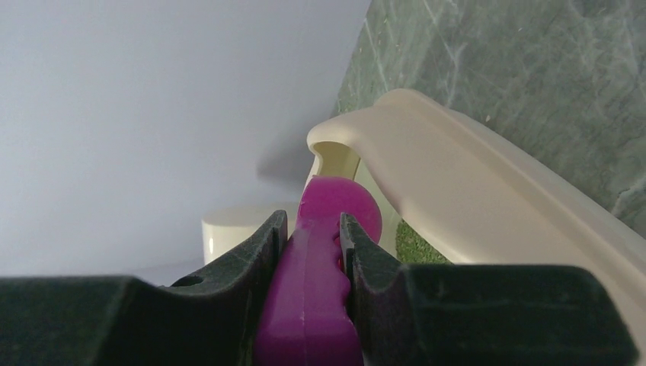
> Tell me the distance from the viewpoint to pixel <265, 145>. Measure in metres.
0.664 metres
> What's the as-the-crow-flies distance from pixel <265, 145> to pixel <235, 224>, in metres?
0.186 metres
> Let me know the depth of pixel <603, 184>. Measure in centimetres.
22.0 centimetres
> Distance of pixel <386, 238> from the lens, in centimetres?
45.4 centimetres
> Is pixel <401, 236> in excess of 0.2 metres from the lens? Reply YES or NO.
YES
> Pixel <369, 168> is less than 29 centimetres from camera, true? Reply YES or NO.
YES
